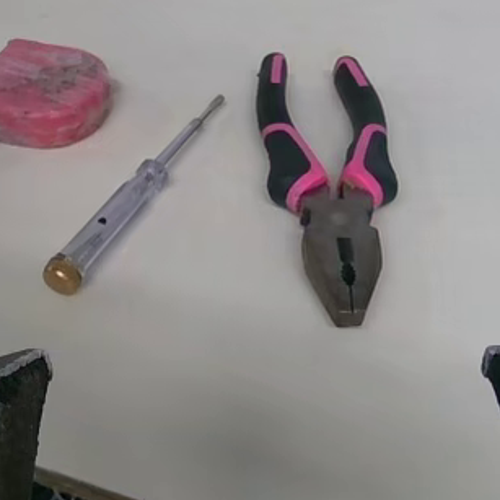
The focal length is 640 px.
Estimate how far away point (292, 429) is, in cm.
18.9
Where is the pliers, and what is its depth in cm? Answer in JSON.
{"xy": [342, 258], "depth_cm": 22.1}
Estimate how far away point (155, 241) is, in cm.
23.8
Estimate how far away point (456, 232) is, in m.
0.240
